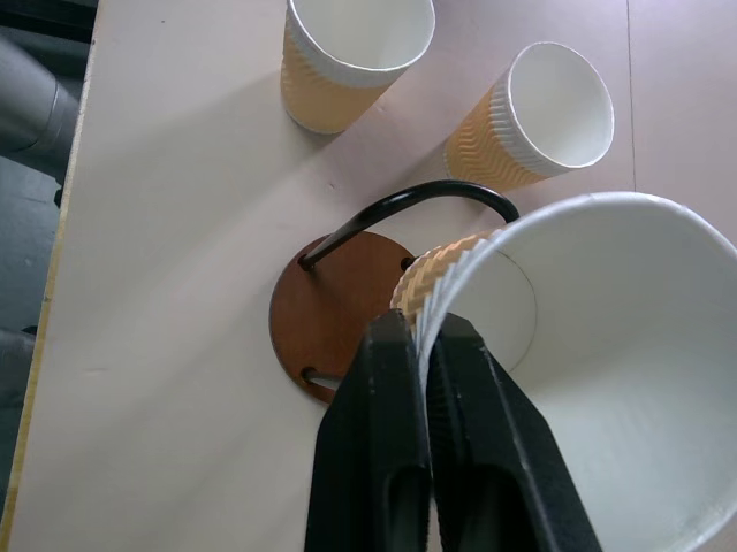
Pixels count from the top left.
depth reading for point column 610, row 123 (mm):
260
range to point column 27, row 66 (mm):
358
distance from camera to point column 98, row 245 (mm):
239
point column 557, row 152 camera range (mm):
282
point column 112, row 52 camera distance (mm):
252
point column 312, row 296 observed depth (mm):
267
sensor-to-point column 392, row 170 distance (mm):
306
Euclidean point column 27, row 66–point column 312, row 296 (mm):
312
